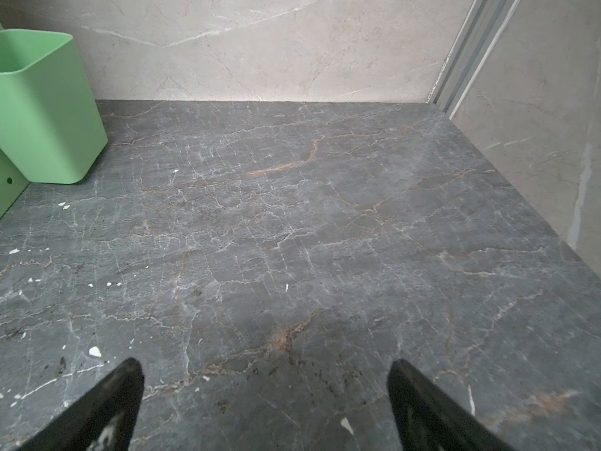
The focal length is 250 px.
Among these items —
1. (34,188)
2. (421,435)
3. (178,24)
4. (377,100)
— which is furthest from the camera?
(377,100)

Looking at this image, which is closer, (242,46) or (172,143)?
(172,143)

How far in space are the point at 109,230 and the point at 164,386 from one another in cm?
13.9

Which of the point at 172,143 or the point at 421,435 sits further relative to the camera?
the point at 172,143

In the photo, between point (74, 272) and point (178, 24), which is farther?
point (178, 24)

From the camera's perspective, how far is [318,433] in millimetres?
143

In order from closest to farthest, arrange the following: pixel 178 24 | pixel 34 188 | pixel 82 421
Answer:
pixel 82 421, pixel 34 188, pixel 178 24

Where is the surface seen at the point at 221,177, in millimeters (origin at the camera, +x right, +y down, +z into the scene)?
(-88, -49, 266)

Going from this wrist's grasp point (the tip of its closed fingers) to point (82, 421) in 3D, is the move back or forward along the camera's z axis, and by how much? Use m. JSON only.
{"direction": "back", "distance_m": 0.038}

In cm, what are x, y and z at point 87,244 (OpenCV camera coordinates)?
(-18.2, 1.5, 19.3)

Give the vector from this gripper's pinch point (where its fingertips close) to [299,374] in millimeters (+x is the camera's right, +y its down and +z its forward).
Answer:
(10, 37, 66)

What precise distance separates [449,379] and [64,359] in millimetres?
245

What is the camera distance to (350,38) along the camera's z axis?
384mm

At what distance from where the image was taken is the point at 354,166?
30.3 centimetres

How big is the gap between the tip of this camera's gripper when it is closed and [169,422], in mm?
91

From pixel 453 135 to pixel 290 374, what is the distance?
14.23 inches

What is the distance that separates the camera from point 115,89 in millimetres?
362

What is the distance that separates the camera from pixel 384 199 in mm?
273

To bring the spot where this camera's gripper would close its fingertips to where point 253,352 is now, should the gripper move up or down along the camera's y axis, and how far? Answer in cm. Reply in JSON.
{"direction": "down", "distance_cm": 2.7}

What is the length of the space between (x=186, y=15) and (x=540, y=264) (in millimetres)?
474

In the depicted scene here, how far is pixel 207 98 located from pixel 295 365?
0.389 meters

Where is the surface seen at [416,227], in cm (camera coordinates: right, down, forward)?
(10.7, 0.2, 25.4)

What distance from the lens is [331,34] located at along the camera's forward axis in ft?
1.230

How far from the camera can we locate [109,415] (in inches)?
2.59

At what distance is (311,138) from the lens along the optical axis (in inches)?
13.06

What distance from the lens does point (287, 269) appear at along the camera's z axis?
206mm

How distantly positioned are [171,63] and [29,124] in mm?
237
